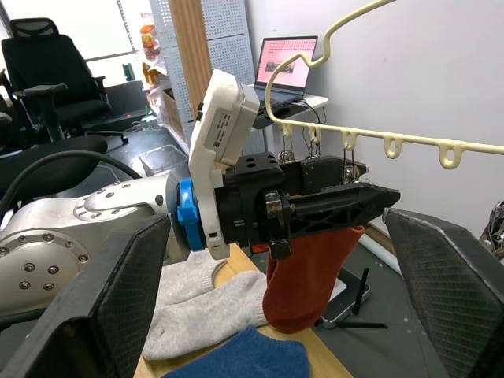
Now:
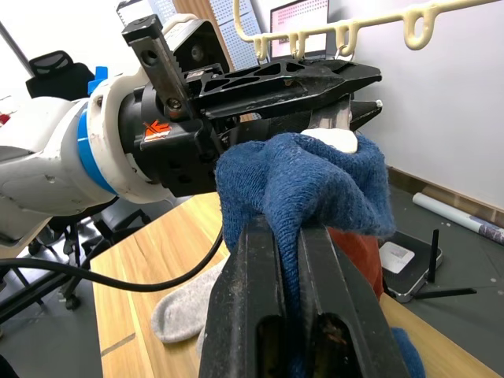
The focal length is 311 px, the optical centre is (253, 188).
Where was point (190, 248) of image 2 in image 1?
hidden
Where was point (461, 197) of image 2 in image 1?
hidden
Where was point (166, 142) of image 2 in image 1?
moved
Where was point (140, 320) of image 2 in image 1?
hidden
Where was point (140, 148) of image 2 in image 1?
moved
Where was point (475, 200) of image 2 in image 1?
hidden
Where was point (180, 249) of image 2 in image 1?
hidden
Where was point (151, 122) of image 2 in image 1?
moved
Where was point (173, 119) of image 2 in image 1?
moved
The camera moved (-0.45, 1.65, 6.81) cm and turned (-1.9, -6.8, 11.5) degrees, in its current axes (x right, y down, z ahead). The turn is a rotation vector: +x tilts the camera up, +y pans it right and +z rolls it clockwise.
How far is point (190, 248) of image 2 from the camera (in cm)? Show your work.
In image 1: hidden, so can't triangulate
Depth by eye ≈ 52.9 cm
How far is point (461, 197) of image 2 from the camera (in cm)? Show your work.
In image 1: hidden, so can't triangulate
Depth by eye ≈ 113.4 cm
